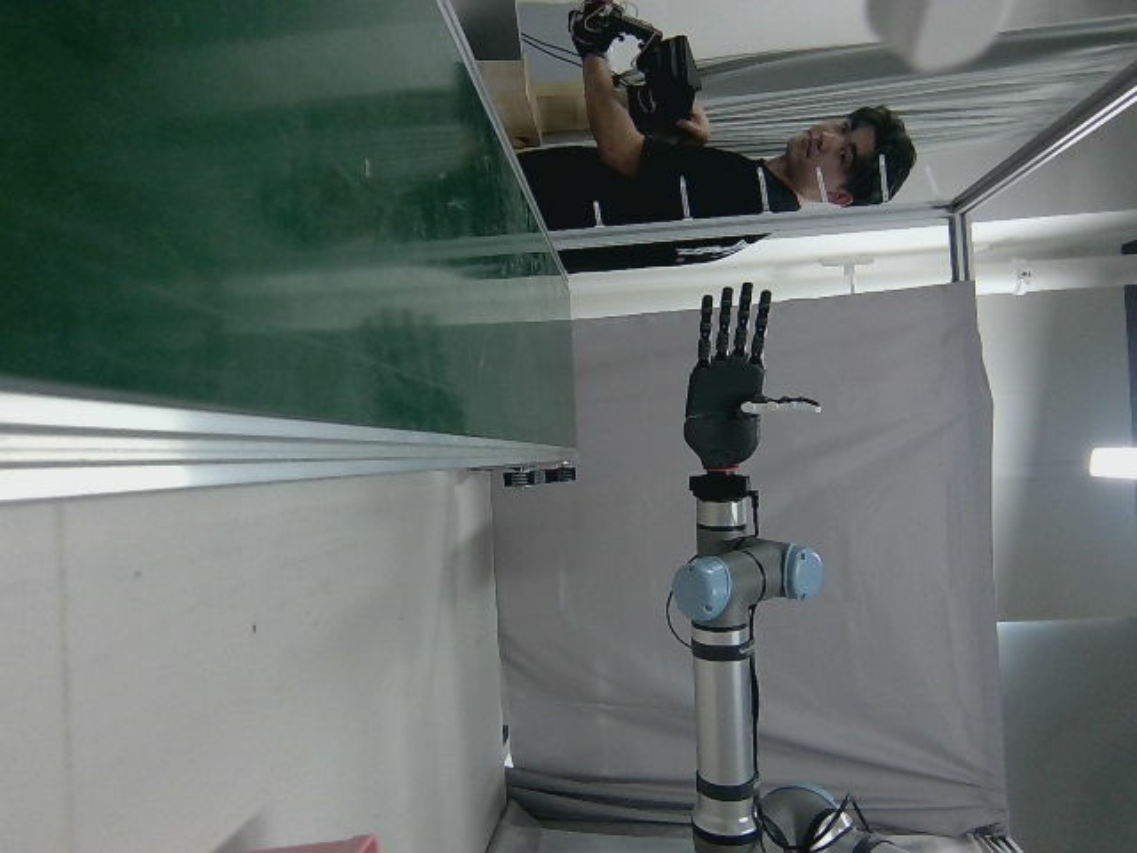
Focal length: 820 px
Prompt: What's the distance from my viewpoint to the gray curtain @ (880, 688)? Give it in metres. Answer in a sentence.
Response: It's roughly 1.520 metres from the lens.

